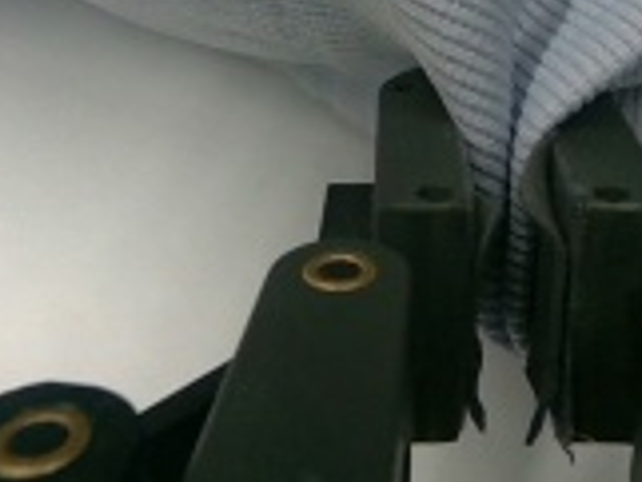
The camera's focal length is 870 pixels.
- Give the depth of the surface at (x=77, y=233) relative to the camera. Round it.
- 17 cm
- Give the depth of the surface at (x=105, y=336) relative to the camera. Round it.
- 16 cm
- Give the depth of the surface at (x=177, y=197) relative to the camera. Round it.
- 16 cm
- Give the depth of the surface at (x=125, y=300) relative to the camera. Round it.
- 16 cm
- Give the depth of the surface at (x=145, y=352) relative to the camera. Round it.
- 15 cm
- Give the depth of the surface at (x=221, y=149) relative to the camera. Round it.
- 17 cm
